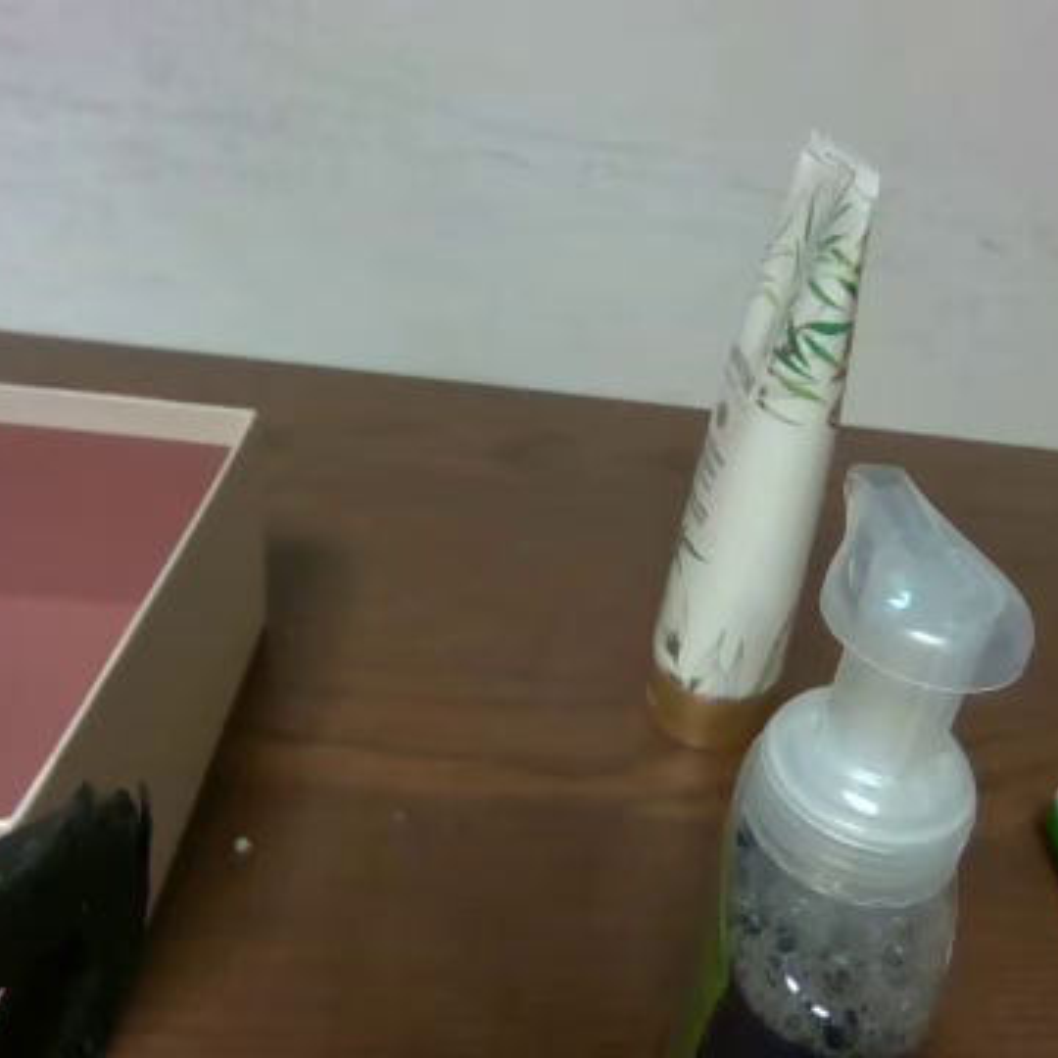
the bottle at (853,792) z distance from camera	0.17 m.
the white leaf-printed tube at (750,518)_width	0.04 m.
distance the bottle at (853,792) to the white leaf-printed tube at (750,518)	0.15 m.
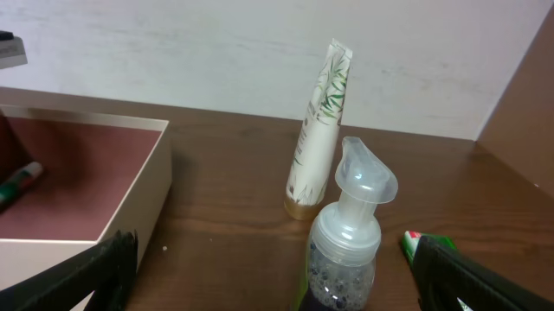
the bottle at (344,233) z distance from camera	0.17 m.
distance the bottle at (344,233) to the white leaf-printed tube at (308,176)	0.16 m.
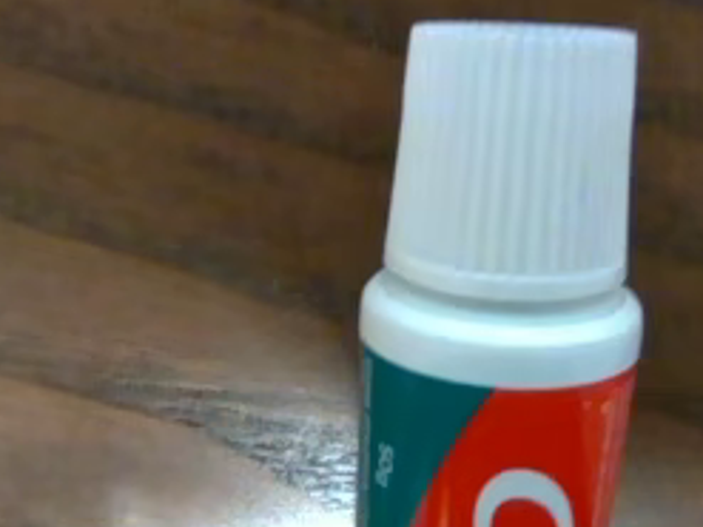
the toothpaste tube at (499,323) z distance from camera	0.06 m.
